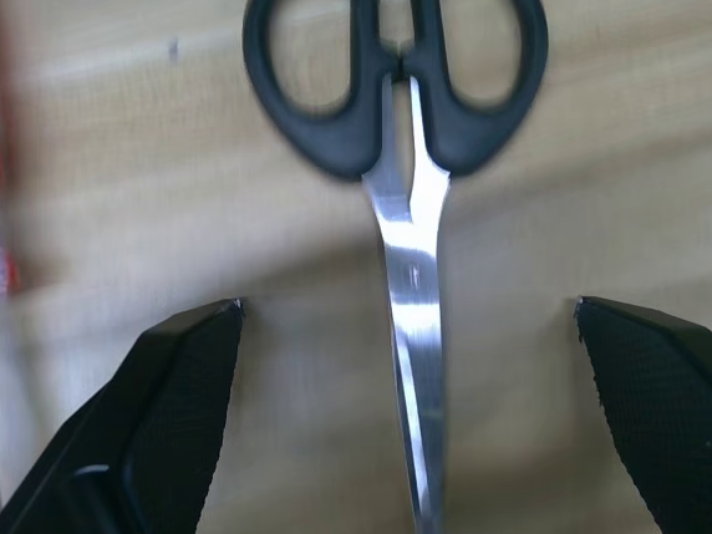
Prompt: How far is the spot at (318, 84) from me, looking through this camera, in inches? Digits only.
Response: 4.4

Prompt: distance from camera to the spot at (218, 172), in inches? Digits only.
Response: 4.3

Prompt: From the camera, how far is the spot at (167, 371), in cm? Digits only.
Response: 7.1

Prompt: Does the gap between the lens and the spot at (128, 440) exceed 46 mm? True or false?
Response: true

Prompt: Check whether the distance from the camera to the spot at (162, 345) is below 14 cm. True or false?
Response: true

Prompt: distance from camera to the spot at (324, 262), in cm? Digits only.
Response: 10.8

